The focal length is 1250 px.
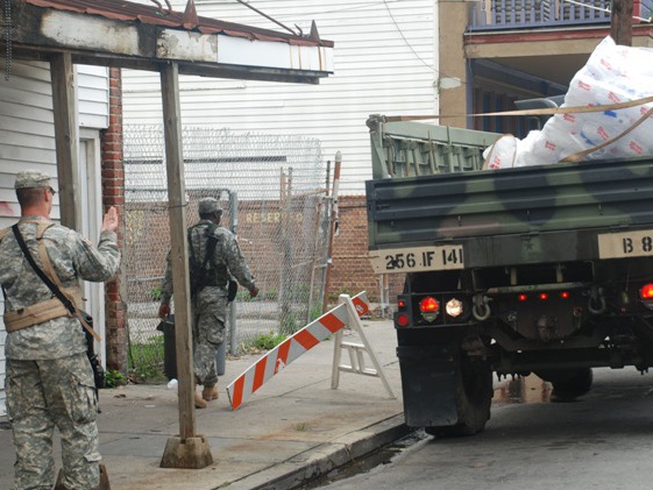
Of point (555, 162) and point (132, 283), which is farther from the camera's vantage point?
point (132, 283)

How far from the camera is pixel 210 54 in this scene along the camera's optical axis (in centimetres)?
824

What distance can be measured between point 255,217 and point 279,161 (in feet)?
2.75

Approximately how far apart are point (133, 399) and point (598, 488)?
5.24 m

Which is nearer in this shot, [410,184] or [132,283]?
[410,184]

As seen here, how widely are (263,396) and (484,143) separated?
305 centimetres

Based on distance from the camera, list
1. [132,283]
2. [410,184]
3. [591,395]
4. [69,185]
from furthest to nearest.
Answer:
[132,283] > [591,395] > [410,184] > [69,185]

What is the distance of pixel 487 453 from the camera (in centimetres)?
873

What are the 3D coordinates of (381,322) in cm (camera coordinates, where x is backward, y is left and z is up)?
(-1835, -80, -114)

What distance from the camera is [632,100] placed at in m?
8.61

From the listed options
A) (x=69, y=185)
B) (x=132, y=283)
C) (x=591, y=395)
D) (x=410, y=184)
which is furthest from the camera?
(x=132, y=283)

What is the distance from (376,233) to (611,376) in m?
4.96

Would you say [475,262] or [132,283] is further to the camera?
[132,283]

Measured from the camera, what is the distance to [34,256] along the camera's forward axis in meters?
6.47

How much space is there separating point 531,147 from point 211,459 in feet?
11.0

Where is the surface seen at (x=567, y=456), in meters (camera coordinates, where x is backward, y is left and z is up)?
(-8.26, -1.60, -1.40)

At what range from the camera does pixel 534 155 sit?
929 centimetres

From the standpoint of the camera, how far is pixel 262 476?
7.80 metres

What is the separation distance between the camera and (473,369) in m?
9.45

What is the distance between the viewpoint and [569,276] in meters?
8.68

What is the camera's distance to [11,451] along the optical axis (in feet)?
29.2

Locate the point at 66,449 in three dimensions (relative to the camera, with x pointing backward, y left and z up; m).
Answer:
(-6.58, 1.36, -1.07)

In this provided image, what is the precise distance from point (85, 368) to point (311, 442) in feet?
9.15
